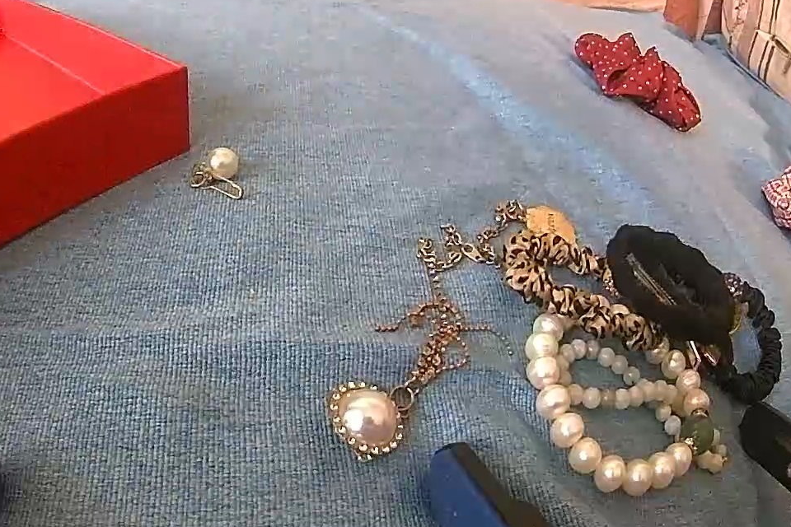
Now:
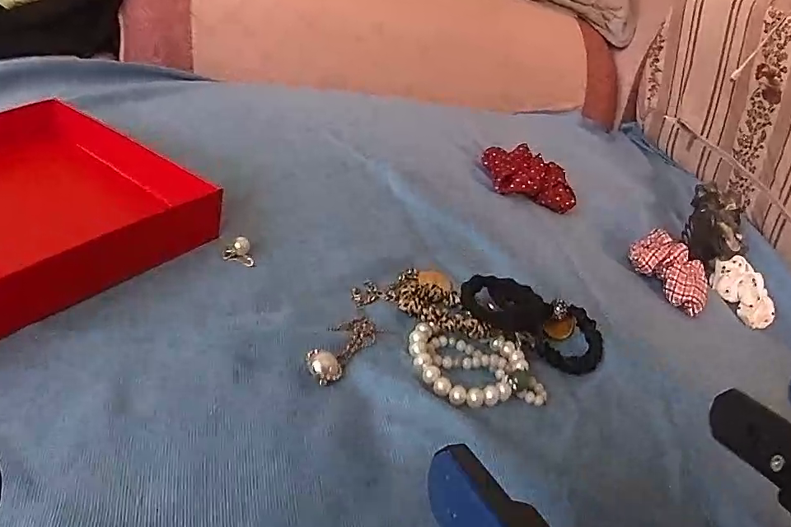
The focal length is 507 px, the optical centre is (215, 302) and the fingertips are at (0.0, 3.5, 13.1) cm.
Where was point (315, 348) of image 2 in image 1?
[351, 379]
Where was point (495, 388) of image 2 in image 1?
[668, 454]
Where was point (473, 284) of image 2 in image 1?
[622, 241]
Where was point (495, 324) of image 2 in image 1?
[663, 324]
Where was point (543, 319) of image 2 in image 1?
[724, 313]
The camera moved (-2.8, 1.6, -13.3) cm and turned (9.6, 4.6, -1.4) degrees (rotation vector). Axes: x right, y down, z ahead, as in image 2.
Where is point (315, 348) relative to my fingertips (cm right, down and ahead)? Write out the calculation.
In image 1: (351, 379)
Lens distortion: small
With the camera's turn undone = (351, 379) rotated by (-9.6, -4.6, 1.4) degrees = (310, 470)
Disparity in y = 470 - 348 = 122 px
Pixels from centre = 470 - 302 = 168 px
Depth = (focal length * move down - pixels from centre * move ahead) / disparity = (507 * 1.6 - 168 * (-13.3)) / 122 = (811.2 - (-2234.4)) / 122 = 3045.6 / 122 = 25.0 cm
Right of the camera = (x - centre x) * depth / focal length = (315 - 215) * 25.0 / 507 = 4.9 cm
Down from the camera = (y - centre y) * depth / focal length = (348 - 302) * 25.0 / 507 = 2.3 cm
Offset = (right, down, depth) - fingertips = (4.9, 2.3, 25.0) - (0.0, 3.5, 13.1) = (4.9, -1.2, 11.9) cm
Between the fingers? no
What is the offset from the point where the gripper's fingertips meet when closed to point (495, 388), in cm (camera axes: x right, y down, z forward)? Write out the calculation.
In image 1: (668, 454)
Lens distortion: too large to triangulate
Depth by eye ≈ 22.2 cm
Right of the camera ≈ 13.9 cm
Down from the camera ≈ 4.3 cm
Offset = (right, down, depth) - fingertips = (13.9, 4.3, 22.2) - (0.0, 3.5, 13.1) = (13.9, 0.8, 9.1) cm
Between the fingers? no
